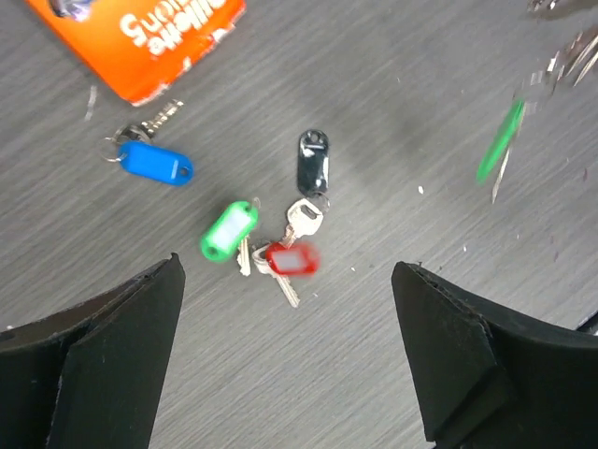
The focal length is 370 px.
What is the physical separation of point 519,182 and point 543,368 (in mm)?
278

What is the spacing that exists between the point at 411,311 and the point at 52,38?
0.264 meters

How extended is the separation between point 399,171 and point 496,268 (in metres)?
0.118

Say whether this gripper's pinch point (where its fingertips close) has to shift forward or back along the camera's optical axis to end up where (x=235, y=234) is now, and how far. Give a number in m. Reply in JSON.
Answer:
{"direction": "forward", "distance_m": 0.098}

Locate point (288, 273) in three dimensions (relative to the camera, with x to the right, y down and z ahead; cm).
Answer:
(-0.8, 3.4, 26.7)

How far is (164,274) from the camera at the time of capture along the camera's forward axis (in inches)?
4.98

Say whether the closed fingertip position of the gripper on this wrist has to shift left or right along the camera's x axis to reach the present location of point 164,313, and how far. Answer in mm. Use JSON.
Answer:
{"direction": "left", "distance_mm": 43}

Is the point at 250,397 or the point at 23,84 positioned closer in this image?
the point at 23,84

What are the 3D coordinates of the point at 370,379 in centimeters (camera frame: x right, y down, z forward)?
(5.6, 12.2, 29.2)

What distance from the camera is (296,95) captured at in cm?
25.8

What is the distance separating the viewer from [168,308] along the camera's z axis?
13.0 cm

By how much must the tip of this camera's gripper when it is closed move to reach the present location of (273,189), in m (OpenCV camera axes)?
(-0.016, -0.045, 0.113)

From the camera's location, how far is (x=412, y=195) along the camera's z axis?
0.281 meters

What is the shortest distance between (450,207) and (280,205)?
0.441 ft

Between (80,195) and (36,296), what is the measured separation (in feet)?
0.243

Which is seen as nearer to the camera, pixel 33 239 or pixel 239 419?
pixel 33 239

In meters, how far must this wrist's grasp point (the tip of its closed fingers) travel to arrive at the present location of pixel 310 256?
0.123

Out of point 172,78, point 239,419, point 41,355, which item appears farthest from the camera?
point 239,419

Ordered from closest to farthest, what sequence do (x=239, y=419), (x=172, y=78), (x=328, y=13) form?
(x=172, y=78) → (x=328, y=13) → (x=239, y=419)

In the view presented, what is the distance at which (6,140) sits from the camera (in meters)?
0.230

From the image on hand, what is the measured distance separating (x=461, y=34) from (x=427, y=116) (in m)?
0.067

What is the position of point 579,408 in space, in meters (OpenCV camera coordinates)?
(0.045, 0.029, 0.058)

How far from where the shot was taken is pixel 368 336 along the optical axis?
287mm

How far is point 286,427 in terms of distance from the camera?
284 millimetres

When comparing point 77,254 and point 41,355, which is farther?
point 77,254

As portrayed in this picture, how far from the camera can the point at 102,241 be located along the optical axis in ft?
0.808

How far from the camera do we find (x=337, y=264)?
277mm
